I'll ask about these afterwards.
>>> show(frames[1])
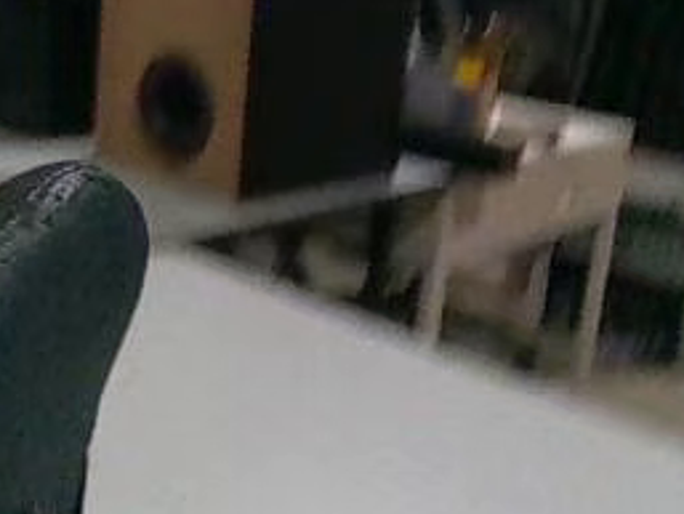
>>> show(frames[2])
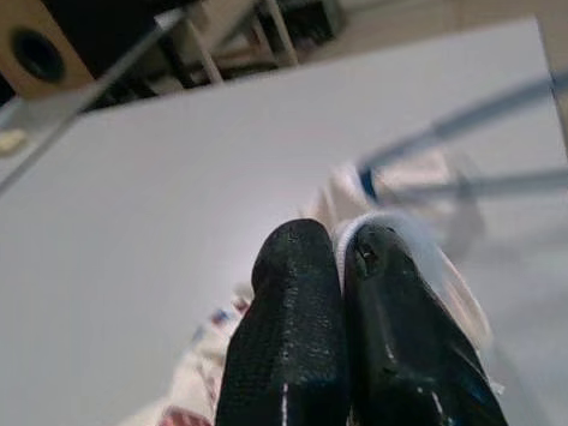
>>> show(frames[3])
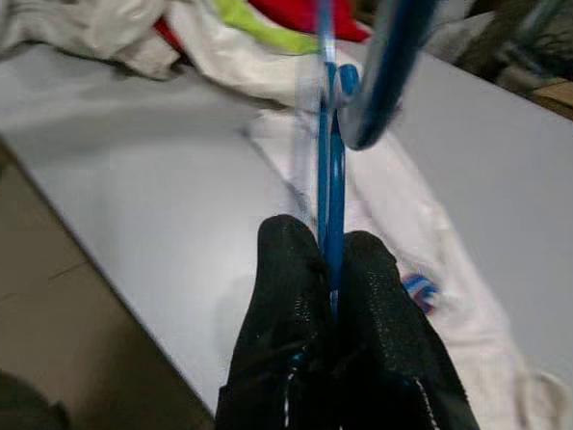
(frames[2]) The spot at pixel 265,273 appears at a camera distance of eight centimetres.
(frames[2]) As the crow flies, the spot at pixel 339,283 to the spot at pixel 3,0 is one hundred three centimetres.
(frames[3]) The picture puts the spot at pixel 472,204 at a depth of forty centimetres.
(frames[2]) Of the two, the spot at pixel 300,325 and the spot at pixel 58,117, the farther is the spot at pixel 58,117.
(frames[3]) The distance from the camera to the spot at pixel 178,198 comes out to thirty-three centimetres.
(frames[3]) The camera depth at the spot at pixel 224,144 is forty centimetres.
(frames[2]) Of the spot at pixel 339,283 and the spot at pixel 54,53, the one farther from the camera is the spot at pixel 54,53.
